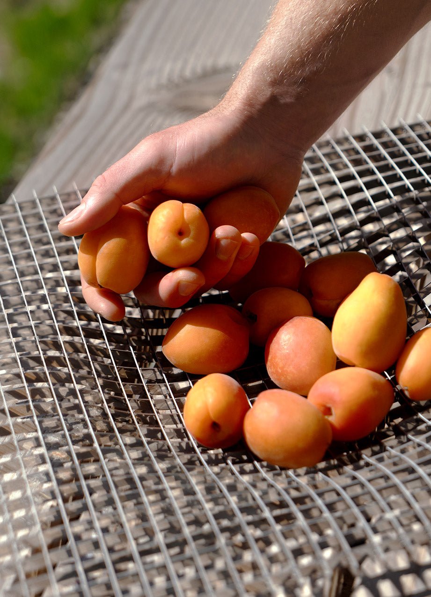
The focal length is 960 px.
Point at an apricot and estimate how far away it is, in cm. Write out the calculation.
Pixel: (371, 324)
Edge pixels: (361, 366), (383, 274)
Apparent size = √((383 − 361)² + (366 − 274)²) = 95 px
Real size ≈ 5.3 cm
Distance = focal length × real size / apparent size = 960 × 5.3 / 95 = 53.6 cm
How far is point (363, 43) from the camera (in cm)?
62.1
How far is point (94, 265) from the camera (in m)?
0.572
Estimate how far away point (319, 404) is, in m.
0.524
